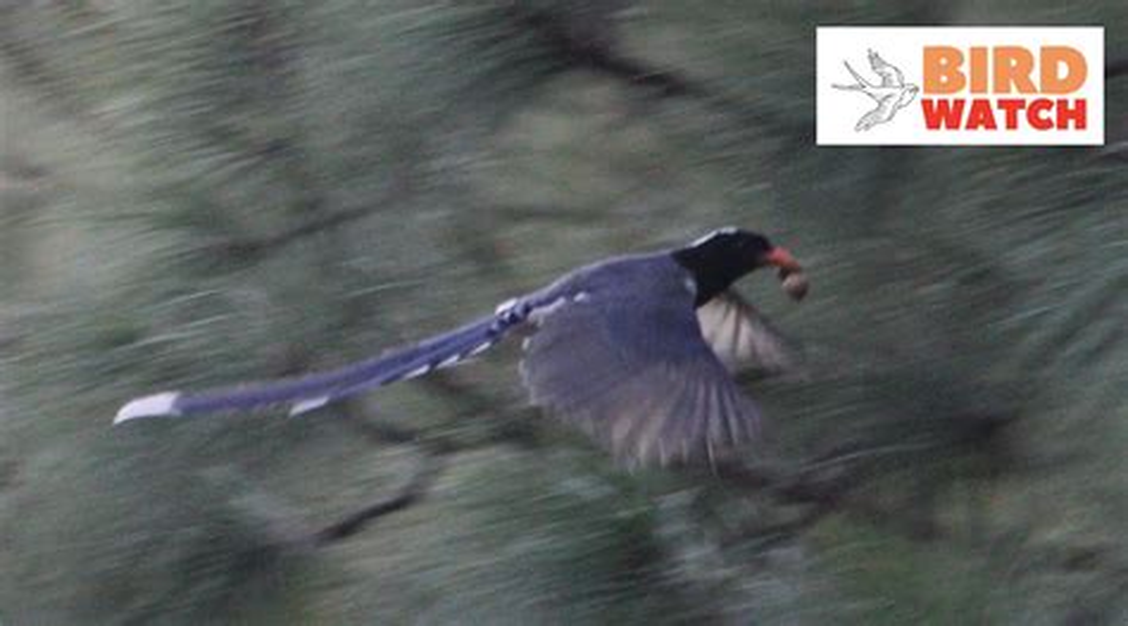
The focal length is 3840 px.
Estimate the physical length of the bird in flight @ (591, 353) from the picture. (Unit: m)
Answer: 0.63 metres.
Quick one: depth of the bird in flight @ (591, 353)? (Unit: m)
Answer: 3.51 metres.
